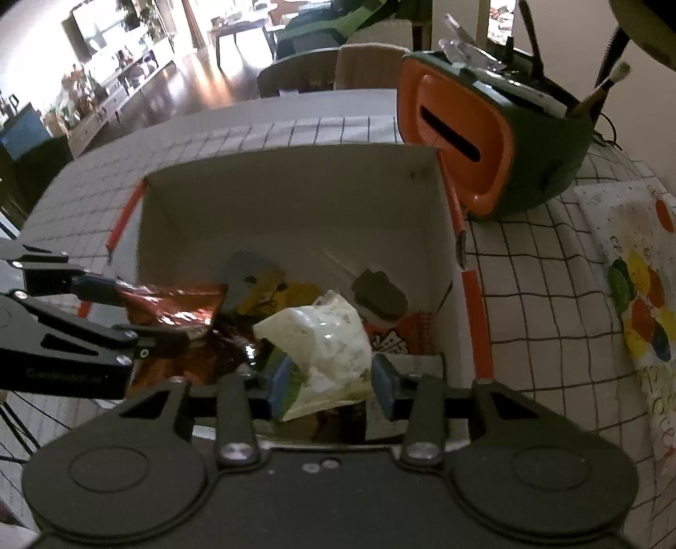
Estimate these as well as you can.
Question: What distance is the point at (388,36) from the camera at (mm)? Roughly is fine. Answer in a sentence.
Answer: Seen from the camera, the point at (388,36) lies at a depth of 1317 mm.

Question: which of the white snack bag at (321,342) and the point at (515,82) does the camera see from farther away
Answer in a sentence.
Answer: Of the white snack bag at (321,342) and the point at (515,82), the one sitting further away is the point at (515,82).

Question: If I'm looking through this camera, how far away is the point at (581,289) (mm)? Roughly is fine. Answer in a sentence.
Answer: The distance between the lens and the point at (581,289) is 256 mm.

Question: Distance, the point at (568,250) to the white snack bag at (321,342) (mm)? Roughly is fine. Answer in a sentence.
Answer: The distance of the point at (568,250) from the white snack bag at (321,342) is about 316 mm.

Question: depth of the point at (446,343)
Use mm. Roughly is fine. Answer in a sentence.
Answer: The range from the camera to the point at (446,343) is 206 mm.

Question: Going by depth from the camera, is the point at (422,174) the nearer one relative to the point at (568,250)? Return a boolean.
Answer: True

